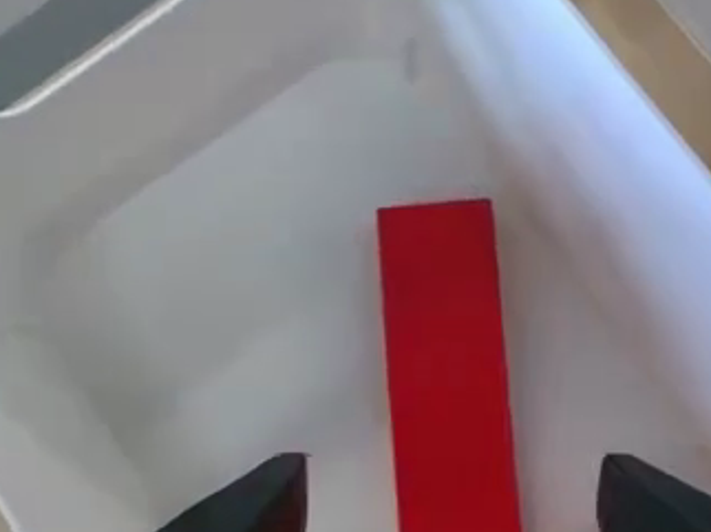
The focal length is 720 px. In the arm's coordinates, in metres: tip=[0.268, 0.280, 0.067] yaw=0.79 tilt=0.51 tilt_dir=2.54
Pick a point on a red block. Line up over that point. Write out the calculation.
Red block: at (447, 367)
Spot straight below the gripper: (469, 485)
Gap right in the picture ≈ -0.006 m
Gap up in the picture ≈ 0.028 m
Picture right, in the arm's axes = (cos(yaw), sin(yaw)) = (cos(0.79), sin(0.79)) = (0.704, 0.710)
Picture up, in the arm's axes = (-sin(yaw), cos(yaw)) = (-0.710, 0.704)
Move = gap right × picture right + gap up × picture up = -0.006 × (0.704, 0.710) + 0.028 × (-0.710, 0.704) = (-0.024, 0.015) m
New position = tip + move = (0.268, 0.280) + (-0.024, 0.015) = (0.244, 0.295) m
Length of the move = √((-0.024)² + 0.015²) = 0.028 m
Already lined up (within 0.02 m)? 0.028 ≥ 0.02, so no
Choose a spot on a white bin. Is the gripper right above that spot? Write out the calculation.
White bin: at (93, 250)
Spot straight below the gripper: (469, 485)
Gap right in the picture ≈ -0.104 m
Gap up in the picture ≈ 0.063 m
Picture right, in the arm's axes = (cos(yaw), sin(yaw)) = (cos(0.79), sin(0.79)) = (0.704, 0.710)
Picture up, in the arm's axes = (-sin(yaw), cos(yaw)) = (-0.710, 0.704)
Move = gap right × picture right + gap up × picture up = -0.104 × (0.704, 0.710) + 0.063 × (-0.710, 0.704) = (-0.118, -0.029) m
New position = tip + move = (0.268, 0.280) + (-0.118, -0.029) = (0.150, 0.251) m
Length of the move = √((-0.118)² + (-0.029)²) = 0.122 m
Lined up (within 0.02 m)? 0.122 ≥ 0.02, so no
